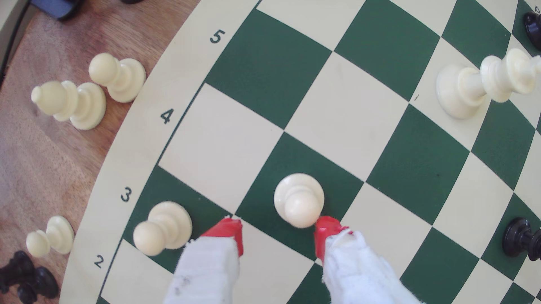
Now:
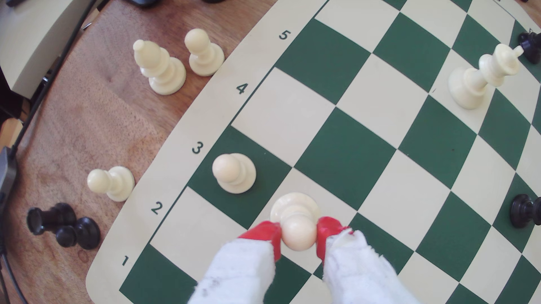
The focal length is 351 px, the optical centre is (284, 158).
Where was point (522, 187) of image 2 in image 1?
[521, 208]
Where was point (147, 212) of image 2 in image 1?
[91, 266]
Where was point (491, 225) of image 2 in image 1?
[479, 258]
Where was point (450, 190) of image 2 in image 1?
[432, 226]
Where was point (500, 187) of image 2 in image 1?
[494, 212]
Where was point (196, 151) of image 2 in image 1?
[125, 199]
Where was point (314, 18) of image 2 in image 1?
[256, 8]
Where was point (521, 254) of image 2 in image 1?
[513, 282]
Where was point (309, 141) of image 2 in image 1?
[253, 179]
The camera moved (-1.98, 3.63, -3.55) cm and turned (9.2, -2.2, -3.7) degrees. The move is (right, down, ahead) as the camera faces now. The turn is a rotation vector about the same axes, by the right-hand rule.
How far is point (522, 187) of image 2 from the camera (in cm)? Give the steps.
Match in image 1: (521, 208)
Lens distortion: too large to triangulate
Depth by eye ~ 15.9 cm
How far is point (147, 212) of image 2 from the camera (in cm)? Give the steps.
Match in image 1: (91, 266)
Lens distortion: too large to triangulate
Depth by eye ~ 16.0 cm
